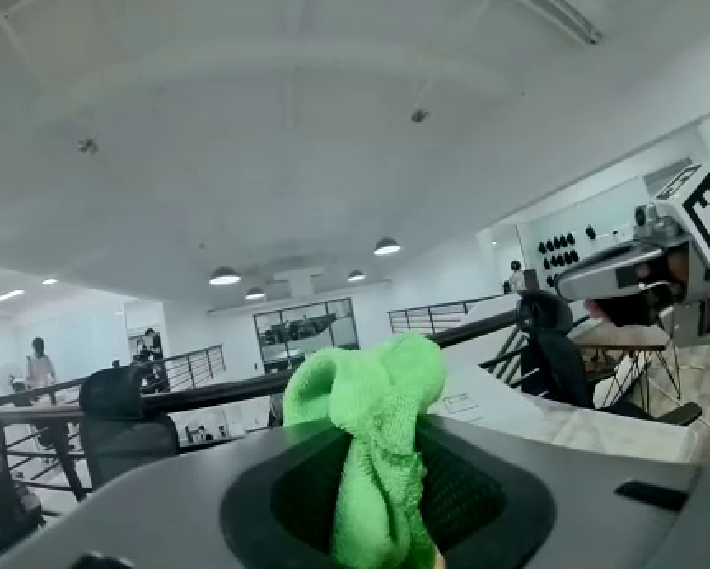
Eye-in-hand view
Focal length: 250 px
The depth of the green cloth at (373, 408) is 0.09 m.
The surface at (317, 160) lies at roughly 3.42 m from the camera.
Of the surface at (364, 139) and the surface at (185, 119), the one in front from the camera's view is the surface at (185, 119).
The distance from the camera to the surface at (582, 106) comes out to 1.73 m.
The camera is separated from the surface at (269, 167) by 3.33 m.
